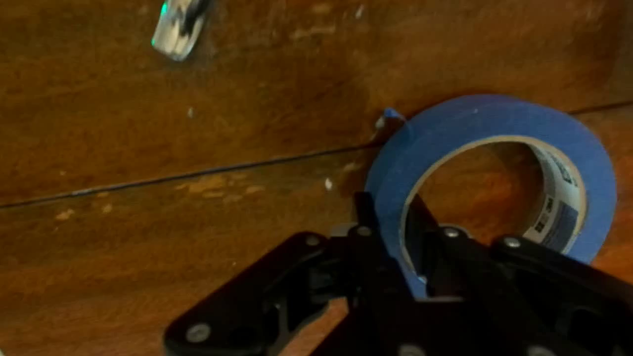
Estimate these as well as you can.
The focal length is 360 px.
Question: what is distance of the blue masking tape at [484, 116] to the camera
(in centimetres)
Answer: The camera is 14.3 cm from the blue masking tape at [484, 116].

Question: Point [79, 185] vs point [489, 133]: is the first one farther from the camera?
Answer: Yes.

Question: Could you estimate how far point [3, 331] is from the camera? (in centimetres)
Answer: Looks like 20.5 cm.

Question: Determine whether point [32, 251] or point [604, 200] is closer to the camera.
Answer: Point [604, 200], I think.

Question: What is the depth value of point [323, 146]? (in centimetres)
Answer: The camera is 17.6 cm from point [323, 146].

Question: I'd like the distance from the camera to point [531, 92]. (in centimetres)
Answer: Around 17.4 cm.

